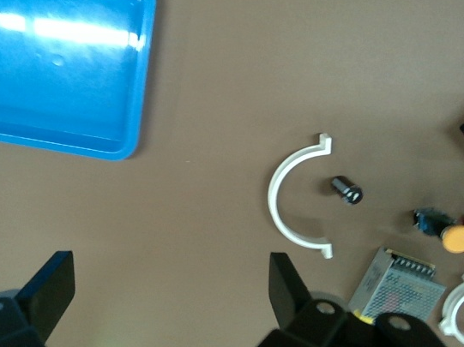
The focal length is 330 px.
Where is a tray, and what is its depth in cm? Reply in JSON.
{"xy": [33, 42], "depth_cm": 48.7}
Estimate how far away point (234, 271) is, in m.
0.560
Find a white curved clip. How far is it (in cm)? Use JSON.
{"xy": [318, 150], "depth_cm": 48.8}
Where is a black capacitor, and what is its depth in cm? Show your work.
Location: (346, 188)
Edge pixels: (335, 177), (359, 201)
Size in pixels = √((359 - 335)² + (201 - 177)²) = 34 px
Real size ≈ 4.9 cm
Distance from the camera = focal length · real size / size in pixels = 330 · 4.9 / 34 = 47.6 cm
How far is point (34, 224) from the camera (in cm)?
55.5
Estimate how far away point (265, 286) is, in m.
0.564
